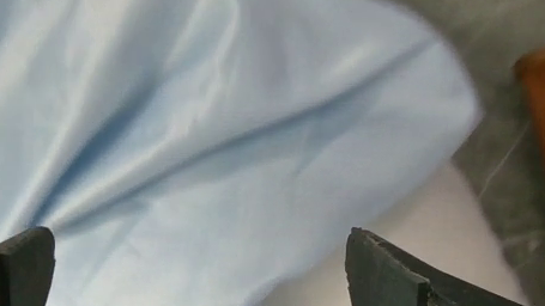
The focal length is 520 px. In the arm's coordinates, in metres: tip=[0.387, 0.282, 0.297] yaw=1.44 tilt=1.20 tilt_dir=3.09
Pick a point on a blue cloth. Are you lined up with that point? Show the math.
Blue cloth: pixel (146, 91)
Spot straight below the gripper: (251, 286)
Error right in the picture: about -0.054 m
Error up in the picture: about 0.104 m
Picture right, in the arm's axes = (cos(yaw), sin(yaw)) = (cos(1.44), sin(1.44)) = (0.130, 0.991)
Picture up, in the arm's axes = (-sin(yaw), cos(yaw)) = (-0.991, 0.130)
Move = error right * picture right + error up * picture up = -0.054 * (0.130, 0.991) + 0.104 * (-0.991, 0.130) = (-0.110, -0.040) m
Target = tip + move = (0.387, 0.282) + (-0.110, -0.040) = (0.277, 0.242) m
Distance to move = sqrt((-0.110)^2 + (-0.040)^2) = 0.117 m
Lined up (within 0.02 m)? 0.117 >= 0.02, so no
